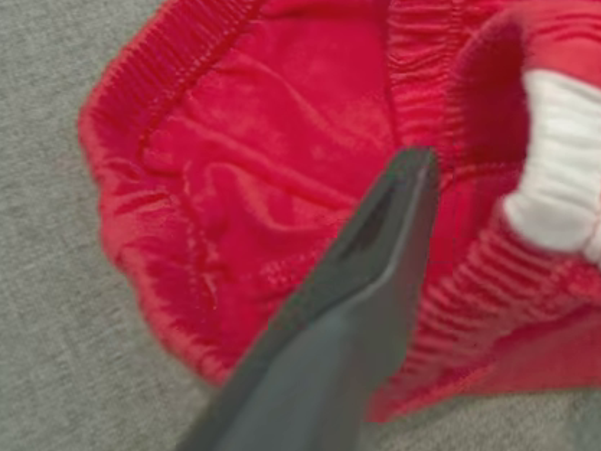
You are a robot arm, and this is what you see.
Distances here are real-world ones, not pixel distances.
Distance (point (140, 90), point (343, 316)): 9.9 cm.
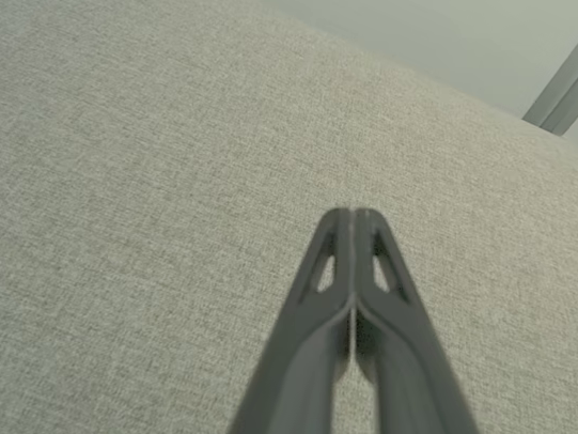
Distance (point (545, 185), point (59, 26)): 31.4 cm.
